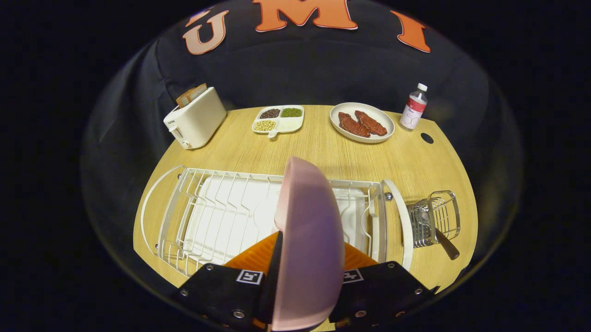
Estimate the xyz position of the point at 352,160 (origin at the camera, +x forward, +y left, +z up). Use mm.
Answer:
(328, -119, 30)

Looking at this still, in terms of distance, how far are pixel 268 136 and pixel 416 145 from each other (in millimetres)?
425

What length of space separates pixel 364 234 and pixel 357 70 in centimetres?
55.9

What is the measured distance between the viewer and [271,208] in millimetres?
265

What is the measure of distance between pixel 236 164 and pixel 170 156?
0.346 metres

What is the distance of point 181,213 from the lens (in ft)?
0.891

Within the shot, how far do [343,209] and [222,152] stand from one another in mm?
350

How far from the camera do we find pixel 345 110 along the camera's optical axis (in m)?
0.442

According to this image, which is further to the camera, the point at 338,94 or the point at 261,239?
the point at 338,94

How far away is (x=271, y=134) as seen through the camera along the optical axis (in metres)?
0.387

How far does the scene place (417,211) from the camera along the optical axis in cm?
19.0

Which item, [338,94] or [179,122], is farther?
[338,94]

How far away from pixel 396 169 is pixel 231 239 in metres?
0.386

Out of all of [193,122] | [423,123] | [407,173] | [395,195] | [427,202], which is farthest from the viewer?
[423,123]

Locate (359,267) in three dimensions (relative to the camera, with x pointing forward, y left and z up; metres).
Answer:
(0.074, -0.039, -0.072)

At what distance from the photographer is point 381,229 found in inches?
6.58

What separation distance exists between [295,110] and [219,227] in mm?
433

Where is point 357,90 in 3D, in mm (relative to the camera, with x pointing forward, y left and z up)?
(456, -214, 346)

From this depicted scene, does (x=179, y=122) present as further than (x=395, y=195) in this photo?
Yes

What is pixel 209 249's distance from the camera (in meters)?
0.222

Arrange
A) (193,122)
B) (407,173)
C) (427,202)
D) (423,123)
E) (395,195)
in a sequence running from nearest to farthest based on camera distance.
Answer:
1. (395,195)
2. (427,202)
3. (407,173)
4. (193,122)
5. (423,123)

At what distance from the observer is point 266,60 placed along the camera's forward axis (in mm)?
401

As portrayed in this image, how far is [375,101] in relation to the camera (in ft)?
1.556
